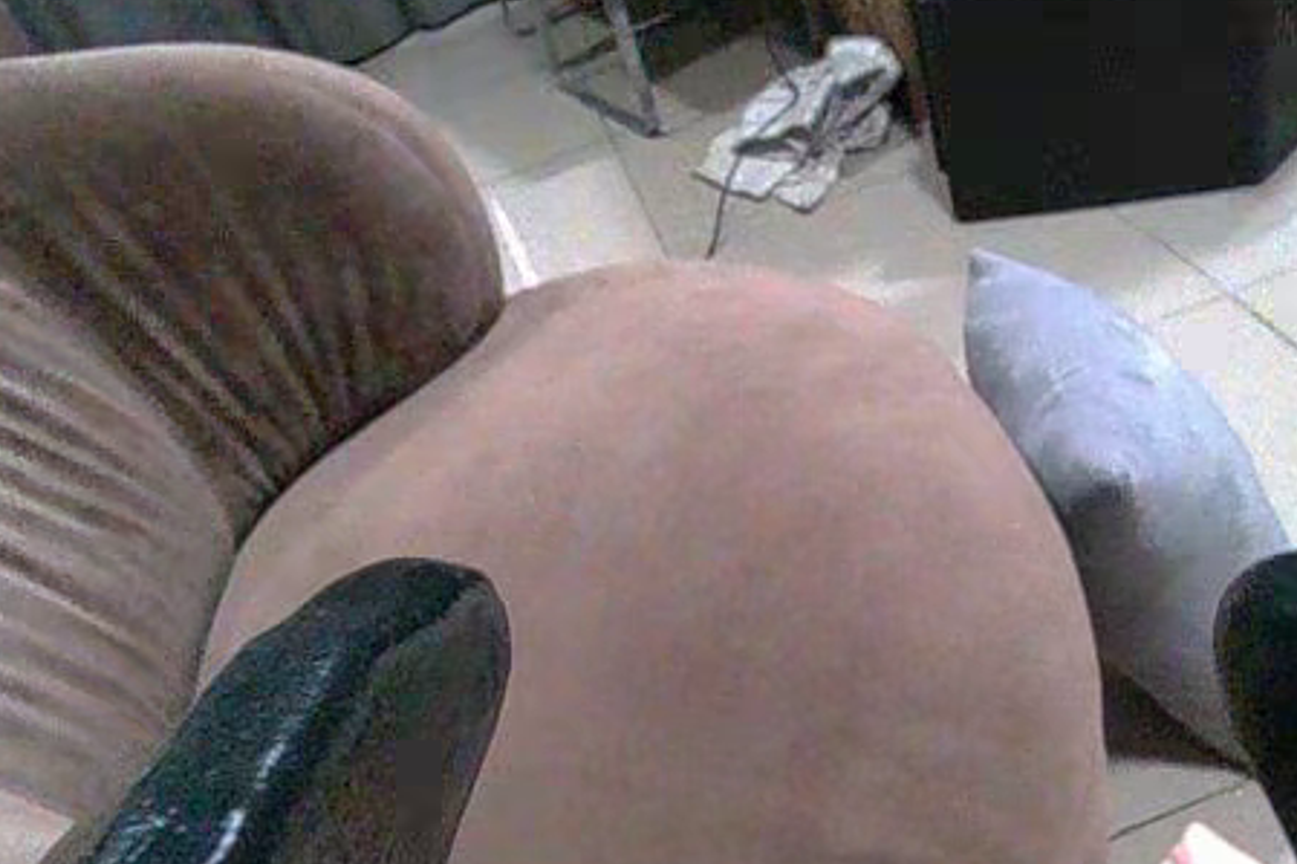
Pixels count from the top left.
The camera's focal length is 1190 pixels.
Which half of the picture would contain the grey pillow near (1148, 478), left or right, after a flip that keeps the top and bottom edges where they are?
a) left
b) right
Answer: a)
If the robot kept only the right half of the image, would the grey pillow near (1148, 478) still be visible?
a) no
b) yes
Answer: b)
